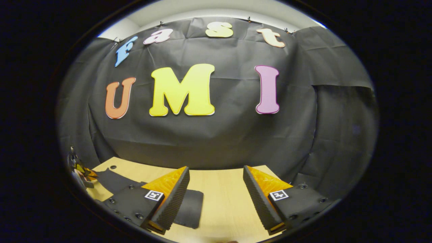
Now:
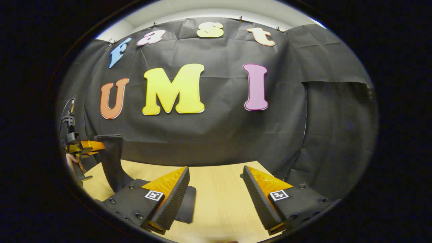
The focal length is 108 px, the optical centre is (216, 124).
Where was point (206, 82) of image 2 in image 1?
[216, 83]
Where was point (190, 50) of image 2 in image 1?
[200, 49]
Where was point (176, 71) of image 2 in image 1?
[185, 71]
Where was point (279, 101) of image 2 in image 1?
[289, 105]
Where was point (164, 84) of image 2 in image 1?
[172, 85]
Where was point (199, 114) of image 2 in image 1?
[209, 116]
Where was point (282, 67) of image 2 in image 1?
[293, 69]
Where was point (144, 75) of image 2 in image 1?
[152, 75]
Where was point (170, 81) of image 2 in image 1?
[179, 81]
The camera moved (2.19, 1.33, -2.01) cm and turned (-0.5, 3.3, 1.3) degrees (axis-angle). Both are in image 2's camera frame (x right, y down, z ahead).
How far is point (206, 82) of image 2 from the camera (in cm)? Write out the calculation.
Same point in image 1: (216, 83)
Lens distortion: too large to triangulate
Depth: about 57.5 cm
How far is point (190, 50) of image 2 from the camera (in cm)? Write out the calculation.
Same point in image 1: (200, 49)
Lens distortion: too large to triangulate
Depth: about 53.5 cm
